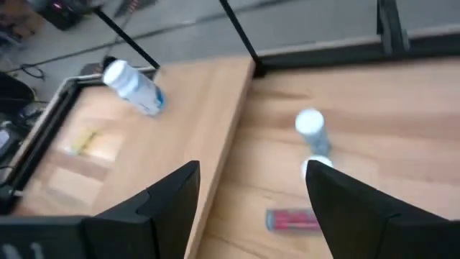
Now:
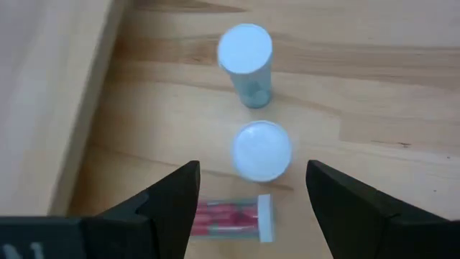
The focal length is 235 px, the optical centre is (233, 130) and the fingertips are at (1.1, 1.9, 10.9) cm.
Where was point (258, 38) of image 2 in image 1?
[316, 116]
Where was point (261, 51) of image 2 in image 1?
[318, 123]
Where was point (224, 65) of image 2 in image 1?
[298, 130]
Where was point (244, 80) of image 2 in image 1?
[311, 139]
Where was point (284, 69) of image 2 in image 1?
[339, 132]
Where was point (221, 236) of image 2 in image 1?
[296, 230]
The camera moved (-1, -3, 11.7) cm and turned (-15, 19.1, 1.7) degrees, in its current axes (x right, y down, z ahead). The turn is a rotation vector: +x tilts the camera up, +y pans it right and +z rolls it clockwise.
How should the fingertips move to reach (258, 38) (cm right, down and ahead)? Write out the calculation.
Match in image 1: (316, 116)
Lens distortion: small
Without the rotation = (316, 116) rotated by (15, -19.1, -1.7) degrees = (235, 53)
Shift in x = 235 - 258 = -23 px
Pixels from centre = 235 - 233 = 2 px
Depth = (focal length × move right - pixels from centre × move ahead) / shift = (235 × (-1) - 2 × 11.7) / (-23) = (-235 - 23.4) / (-23) = -258.4 / (-23) = 11.2 cm
Right of the camera = (x - centre x) × depth / focal length = (258 - 233) × 11.2 / 235 = 1.2 cm
Down from the camera = (y - centre y) × depth / focal length = (38 - 130) × 11.2 / 235 = -4.4 cm
From the fingertips = (right, down, depth) - fingertips = (1.2, -4.4, 11.2) - (1.1, 1.9, 10.9) = (0.1, -6.3, 0.3) cm
Would the fingertips close on that exact spot? no
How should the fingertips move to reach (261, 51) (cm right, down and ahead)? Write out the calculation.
Match in image 1: (318, 123)
Lens distortion: small
Without the rotation = (318, 123) rotated by (15, -19.1, -1.7) degrees = (236, 60)
Shift in x = 236 - 261 = -25 px
Pixels from centre = 236 - 233 = 3 px
Depth = (focal length × move right - pixels from centre × move ahead) / shift = (235 × (-1) - 3 × 11.7) / (-25) = (-235 - 35.1) / (-25) = -270.1 / (-25) = 10.8 cm
Right of the camera = (x - centre x) × depth / focal length = (261 - 233) × 10.8 / 235 = 1.3 cm
Down from the camera = (y - centre y) × depth / focal length = (51 - 130) × 10.8 / 235 = -3.6 cm
From the fingertips = (right, down, depth) - fingertips = (1.3, -3.6, 10.8) - (1.1, 1.9, 10.9) = (0.2, -5.5, -0.1) cm
Would the fingertips close on that exact spot? no
